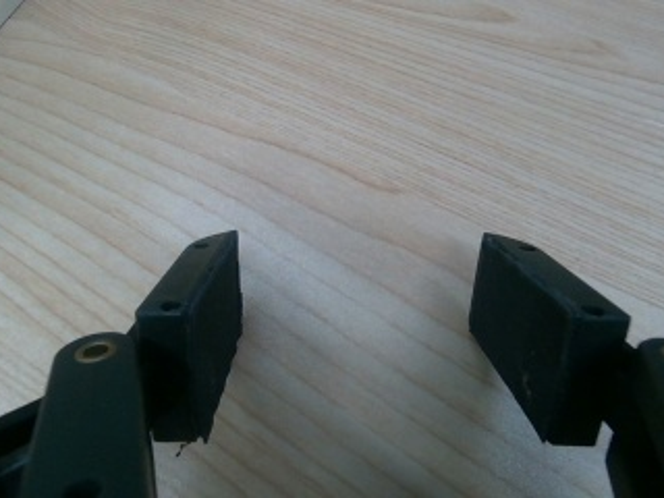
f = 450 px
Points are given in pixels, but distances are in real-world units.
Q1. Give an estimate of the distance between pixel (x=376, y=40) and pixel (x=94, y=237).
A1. Approx. 11.5 cm

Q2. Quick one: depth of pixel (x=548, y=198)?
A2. Approx. 12.9 cm

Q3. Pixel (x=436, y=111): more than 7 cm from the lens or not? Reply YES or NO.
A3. YES

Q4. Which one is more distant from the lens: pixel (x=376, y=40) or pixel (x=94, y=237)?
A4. Pixel (x=376, y=40)

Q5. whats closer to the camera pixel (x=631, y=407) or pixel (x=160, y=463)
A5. Pixel (x=631, y=407)

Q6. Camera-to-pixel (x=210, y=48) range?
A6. Approx. 15.7 cm

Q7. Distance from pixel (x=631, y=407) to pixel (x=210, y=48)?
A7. Approx. 15.6 cm

